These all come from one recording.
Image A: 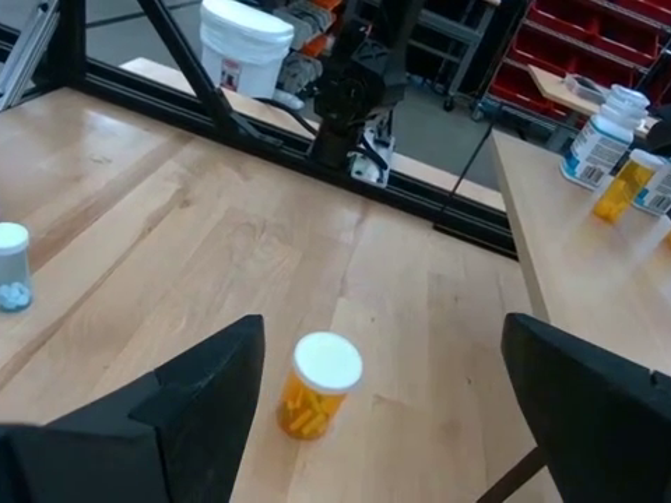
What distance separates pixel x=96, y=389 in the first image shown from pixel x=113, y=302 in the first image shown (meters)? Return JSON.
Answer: {"answer_m": 0.077}
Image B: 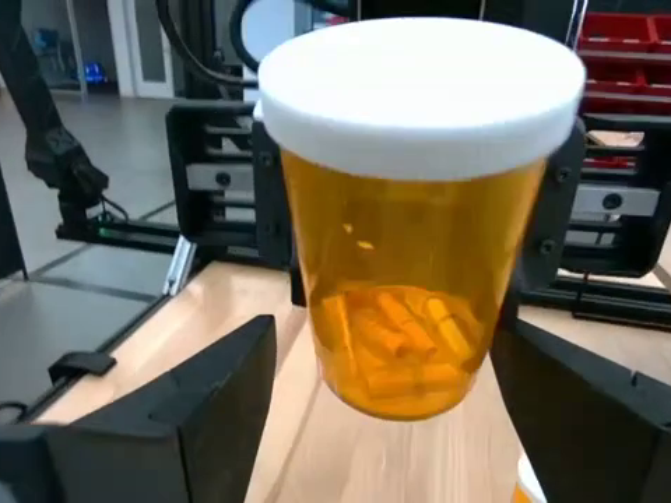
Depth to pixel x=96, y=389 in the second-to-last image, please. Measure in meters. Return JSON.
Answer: {"answer_m": 0.292}
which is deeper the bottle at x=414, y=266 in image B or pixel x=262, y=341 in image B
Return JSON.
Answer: {"answer": "pixel x=262, y=341 in image B"}
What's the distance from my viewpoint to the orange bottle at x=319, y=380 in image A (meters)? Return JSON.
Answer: {"answer_m": 0.272}
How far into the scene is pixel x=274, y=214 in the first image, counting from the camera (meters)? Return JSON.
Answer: {"answer_m": 0.510}
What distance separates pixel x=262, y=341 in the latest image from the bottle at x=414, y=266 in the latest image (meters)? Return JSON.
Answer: {"answer_m": 0.037}
